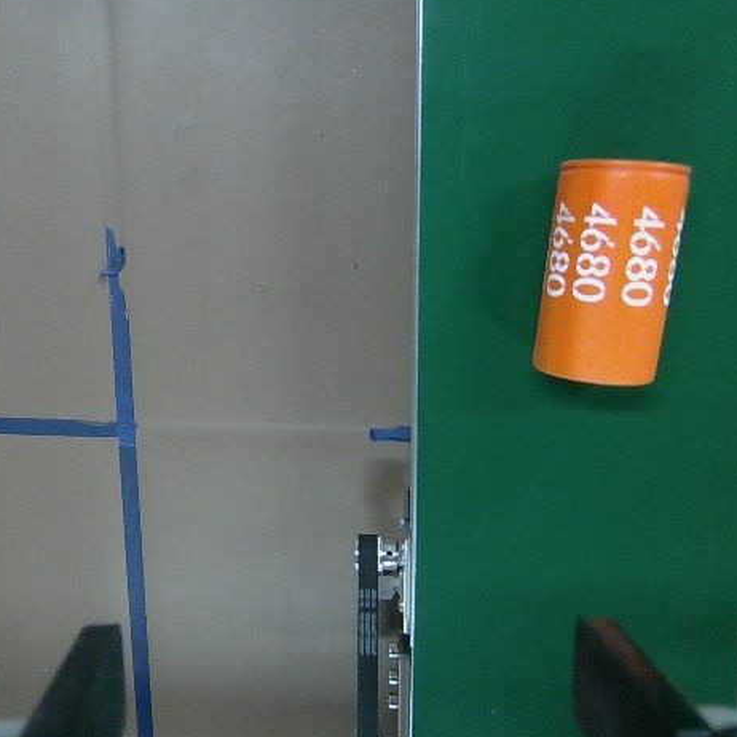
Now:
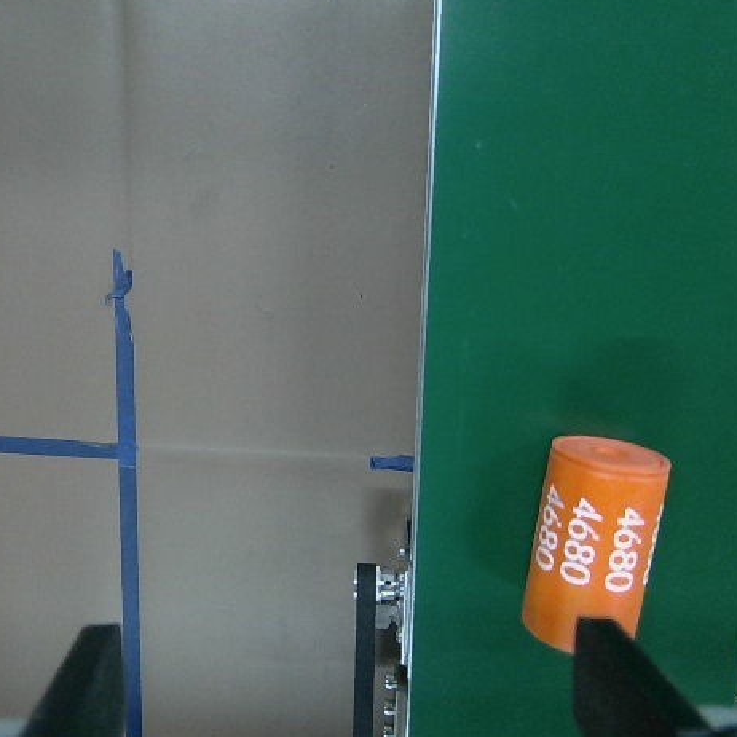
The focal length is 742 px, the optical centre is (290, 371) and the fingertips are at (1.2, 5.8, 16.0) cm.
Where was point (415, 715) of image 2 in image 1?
[418, 692]
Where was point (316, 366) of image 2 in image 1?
[312, 338]
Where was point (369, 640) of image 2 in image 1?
[371, 611]
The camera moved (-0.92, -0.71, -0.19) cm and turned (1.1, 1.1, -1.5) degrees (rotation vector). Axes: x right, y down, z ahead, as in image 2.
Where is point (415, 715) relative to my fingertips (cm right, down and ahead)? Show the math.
Same point in image 1: (418, 692)
Lens distortion: small
Corrected for the turn = (418, 692) rotated by (-1.1, -1.1, 1.5) degrees = (396, 711)
Disparity in x = 396 − 415 = -19 px
Pixels from centre = 396 − 290 = 106 px
Depth = (focal length × move right − pixels from centre × move ahead) / disparity = (742 × (-0.92) − 106 × (-0.19)) / (-19) = (-682.64 − (-20.14)) / (-19) = -662.5 / (-19) = 34.9 cm
Right of the camera = (x − centre x) × depth / focal length = (415 − 290) × 34.9 / 742 = 5.9 cm
Down from the camera = (y − centre y) × depth / focal length = (715 − 371) × 34.9 / 742 = 16.2 cm
Offset = (right, down, depth) − fingertips = (5.9, 16.2, 34.9) − (1.2, 5.8, 16.0) = (4.7, 10.4, 18.9) cm
Between the fingers? no
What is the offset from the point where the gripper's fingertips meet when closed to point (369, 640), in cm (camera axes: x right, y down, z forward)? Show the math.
Same point in image 1: (371, 611)
Lens distortion: small
Corrected for the turn = (371, 611) rotated by (-1.1, -1.1, 1.5) degrees = (351, 628)
Disparity in x = 351 − 369 = -18 px
Pixels from centre = 351 − 290 = 61 px
Depth = (focal length × move right − pixels from centre × move ahead) / disparity = (742 × (-0.92) − 61 × (-0.19)) / (-18) = (-682.64 − (-11.59)) / (-18) = -671.05 / (-18) = 37.3 cm
Right of the camera = (x − centre x) × depth / focal length = (369 − 290) × 37.3 / 742 = 4.0 cm
Down from the camera = (y − centre y) × depth / focal length = (640 − 371) × 37.3 / 742 = 13.5 cm
Offset = (right, down, depth) − fingertips = (4.0, 13.5, 37.3) − (1.2, 5.8, 16.0) = (2.8, 7.7, 21.3) cm
Between the fingers? no
